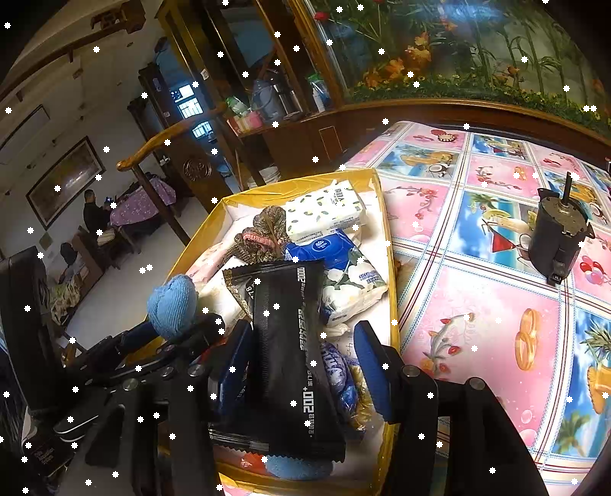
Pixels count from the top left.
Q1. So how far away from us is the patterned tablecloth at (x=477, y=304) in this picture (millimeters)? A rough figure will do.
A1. 148

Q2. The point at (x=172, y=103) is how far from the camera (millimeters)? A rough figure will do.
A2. 2557

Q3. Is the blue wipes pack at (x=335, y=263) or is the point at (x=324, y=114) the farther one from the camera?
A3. point at (x=324, y=114)

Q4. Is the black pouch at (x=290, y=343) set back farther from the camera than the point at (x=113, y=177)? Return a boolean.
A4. False

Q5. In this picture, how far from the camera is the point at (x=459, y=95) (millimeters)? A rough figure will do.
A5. 735

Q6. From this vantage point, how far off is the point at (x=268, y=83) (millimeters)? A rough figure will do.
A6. 1300

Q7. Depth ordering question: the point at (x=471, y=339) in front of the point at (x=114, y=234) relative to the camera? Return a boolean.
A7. True

